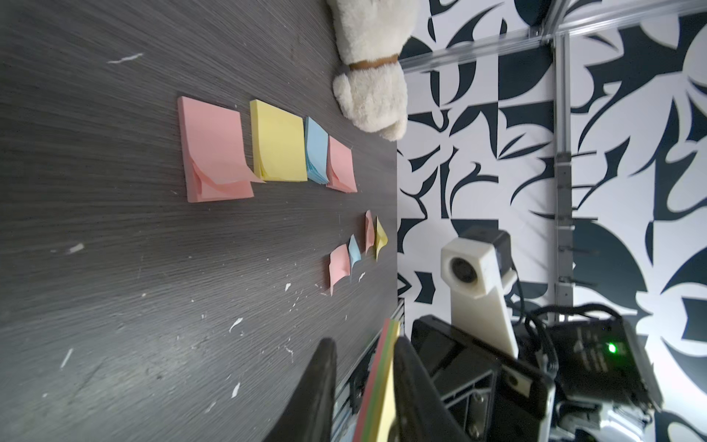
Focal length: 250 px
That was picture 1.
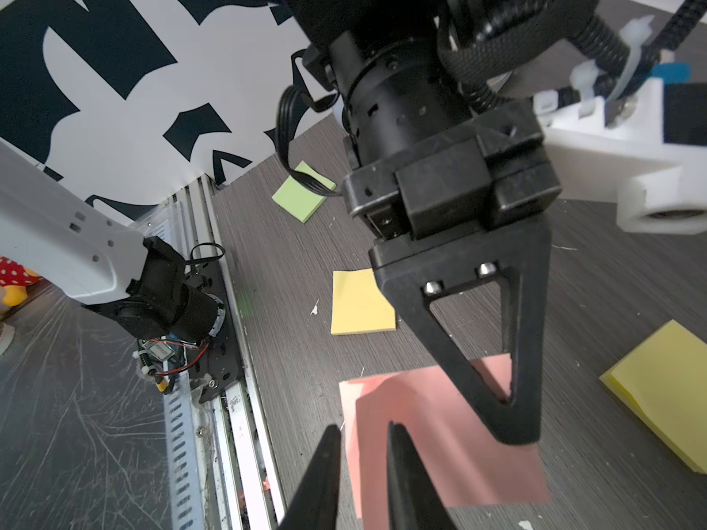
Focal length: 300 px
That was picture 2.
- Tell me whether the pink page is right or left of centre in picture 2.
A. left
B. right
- B
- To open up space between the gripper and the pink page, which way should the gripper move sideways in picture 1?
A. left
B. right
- B
